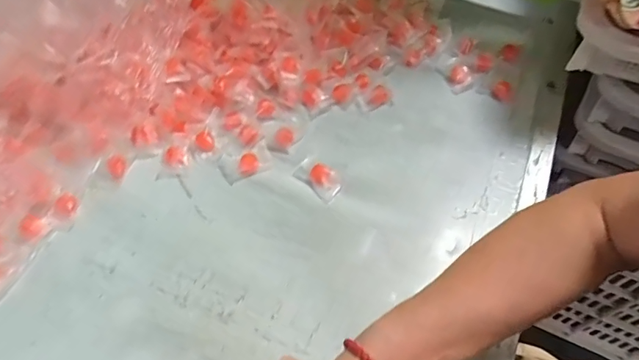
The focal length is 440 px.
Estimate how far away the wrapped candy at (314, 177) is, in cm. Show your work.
Edges: (300, 162), (337, 193)
True span ≈ 5.2 cm
Apparent span = √((337 - 300)² + (193 - 162)²) = 48 px
Depth = focal length × true span / apparent span = 440 × 5.2 / 48 = 47.7 cm
